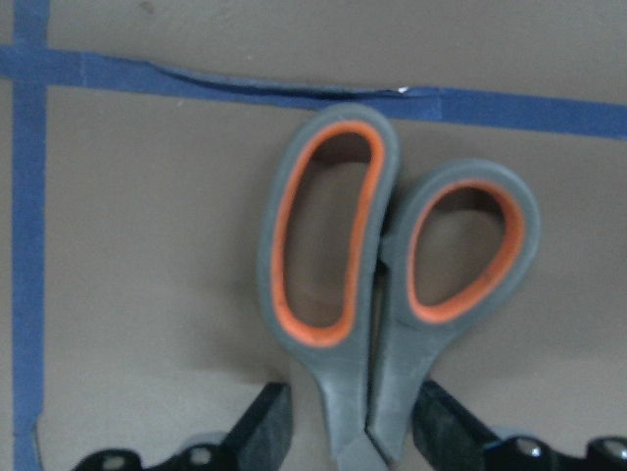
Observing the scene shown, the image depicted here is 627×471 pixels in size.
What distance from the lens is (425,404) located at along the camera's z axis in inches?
5.62

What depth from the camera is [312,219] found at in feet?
0.441

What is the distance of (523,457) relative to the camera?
102 millimetres

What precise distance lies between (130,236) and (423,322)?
0.091 meters

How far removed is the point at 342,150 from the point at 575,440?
0.121 m

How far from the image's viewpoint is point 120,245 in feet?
0.454

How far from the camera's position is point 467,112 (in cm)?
13.3

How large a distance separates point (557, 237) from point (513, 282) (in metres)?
0.021

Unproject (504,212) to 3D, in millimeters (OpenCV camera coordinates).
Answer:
(56, -7, 133)

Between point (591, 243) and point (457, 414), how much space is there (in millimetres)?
66

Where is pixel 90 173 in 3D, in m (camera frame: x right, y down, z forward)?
(-0.067, -0.019, 0.135)

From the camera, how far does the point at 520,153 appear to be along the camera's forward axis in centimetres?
13.5

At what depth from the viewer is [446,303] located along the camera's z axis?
0.136 m

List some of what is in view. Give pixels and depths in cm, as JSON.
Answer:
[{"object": "scissors", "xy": [382, 293], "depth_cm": 13.4}]

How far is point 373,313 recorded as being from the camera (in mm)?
135
